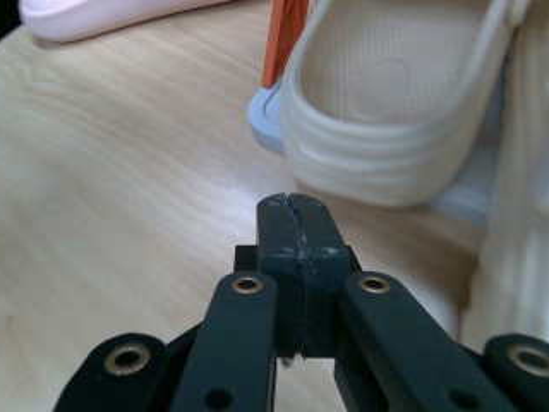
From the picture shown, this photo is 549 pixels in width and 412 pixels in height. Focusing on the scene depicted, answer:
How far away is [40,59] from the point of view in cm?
31.6

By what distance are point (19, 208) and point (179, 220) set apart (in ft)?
0.38

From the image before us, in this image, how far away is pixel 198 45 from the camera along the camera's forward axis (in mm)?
282

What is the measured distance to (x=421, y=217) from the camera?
7.15 inches

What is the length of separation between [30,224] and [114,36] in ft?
0.59

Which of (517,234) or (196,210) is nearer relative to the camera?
(517,234)

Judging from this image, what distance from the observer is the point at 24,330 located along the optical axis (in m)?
0.19

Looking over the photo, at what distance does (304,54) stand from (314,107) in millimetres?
25

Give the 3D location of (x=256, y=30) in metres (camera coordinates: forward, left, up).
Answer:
(0.278, 0.014, 0.132)

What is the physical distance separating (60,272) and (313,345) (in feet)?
0.58

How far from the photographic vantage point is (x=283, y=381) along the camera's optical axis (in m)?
0.16

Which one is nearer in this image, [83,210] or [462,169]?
[462,169]

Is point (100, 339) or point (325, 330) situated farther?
point (100, 339)

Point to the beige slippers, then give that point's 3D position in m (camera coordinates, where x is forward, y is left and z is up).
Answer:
(393, 110), at (0.155, -0.049, 0.039)

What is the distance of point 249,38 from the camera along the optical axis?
0.900ft

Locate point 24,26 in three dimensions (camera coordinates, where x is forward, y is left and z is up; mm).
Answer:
(351, 244, 175)

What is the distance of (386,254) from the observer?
17.5 centimetres

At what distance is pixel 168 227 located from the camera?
205 mm
